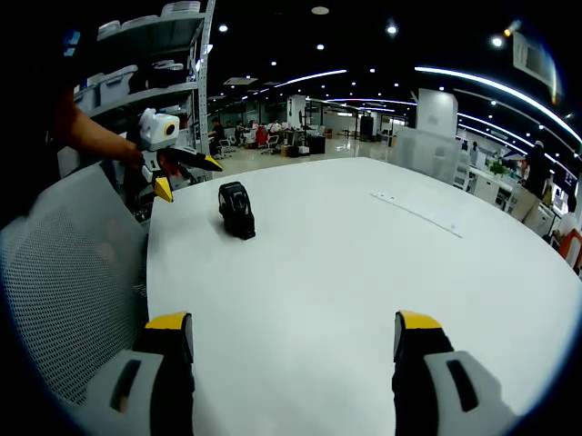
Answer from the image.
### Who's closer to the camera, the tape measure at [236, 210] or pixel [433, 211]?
The tape measure at [236, 210]

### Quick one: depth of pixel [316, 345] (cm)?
About 17.0 cm

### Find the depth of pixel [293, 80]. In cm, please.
About 453.1 cm

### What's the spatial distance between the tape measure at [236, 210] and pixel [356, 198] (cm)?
About 32.4 cm

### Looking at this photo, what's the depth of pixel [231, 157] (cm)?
About 442.8 cm

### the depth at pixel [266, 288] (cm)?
About 24.0 cm

